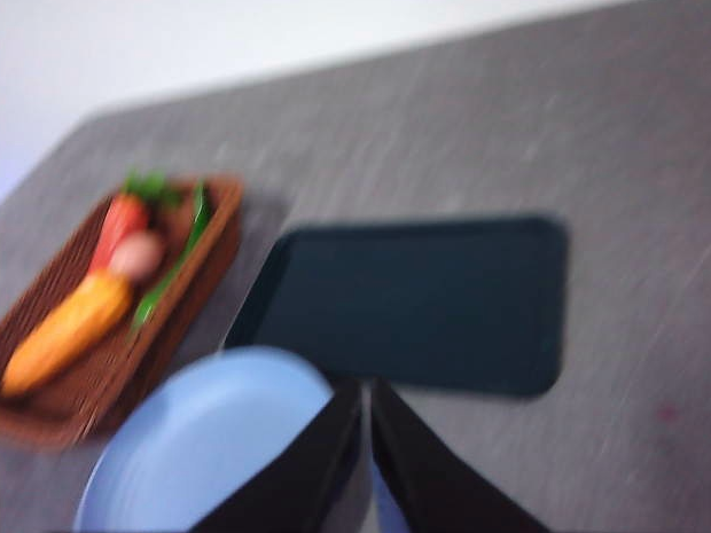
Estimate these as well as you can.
<question>Of the surface at (384,116) and the surface at (133,414), which sits deeper in the scene?</question>
<answer>surface at (384,116)</answer>
<question>Depth reading at the surface at (215,406) (mm)? Number only.</question>
<answer>409</answer>
<question>How far off is the surface at (634,228) from whoever took this picture (mm)? Number only.</question>
<answer>376</answer>
<question>hey which is further back, the surface at (213,36) or the surface at (99,501)</question>
<answer>surface at (213,36)</answer>
